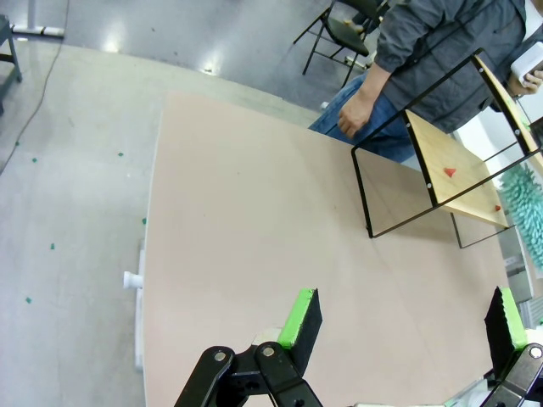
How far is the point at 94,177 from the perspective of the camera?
1077 mm

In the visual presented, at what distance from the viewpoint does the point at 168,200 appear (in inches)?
17.76

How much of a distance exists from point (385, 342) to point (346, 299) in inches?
5.26

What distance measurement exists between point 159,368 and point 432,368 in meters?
0.61

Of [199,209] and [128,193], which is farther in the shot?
[128,193]

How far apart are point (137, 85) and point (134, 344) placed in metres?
1.22

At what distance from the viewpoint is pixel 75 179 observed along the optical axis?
3.379 ft

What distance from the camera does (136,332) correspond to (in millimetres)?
951

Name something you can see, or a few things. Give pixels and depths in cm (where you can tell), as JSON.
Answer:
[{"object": "bare bench", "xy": [255, 238], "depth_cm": 51.4}, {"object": "shelf", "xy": [450, 170]}]

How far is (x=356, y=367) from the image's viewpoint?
50.8 centimetres

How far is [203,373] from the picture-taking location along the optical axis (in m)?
0.09

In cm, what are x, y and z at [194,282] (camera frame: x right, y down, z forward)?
(-12.2, 9.3, 43.2)

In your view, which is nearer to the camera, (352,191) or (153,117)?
(352,191)

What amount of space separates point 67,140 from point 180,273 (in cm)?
106.2

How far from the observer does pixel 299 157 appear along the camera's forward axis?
65.1 cm

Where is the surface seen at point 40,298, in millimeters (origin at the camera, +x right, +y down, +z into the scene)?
(-817, 273, 806)

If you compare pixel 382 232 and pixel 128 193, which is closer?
pixel 382 232

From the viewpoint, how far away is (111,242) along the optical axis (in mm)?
1028
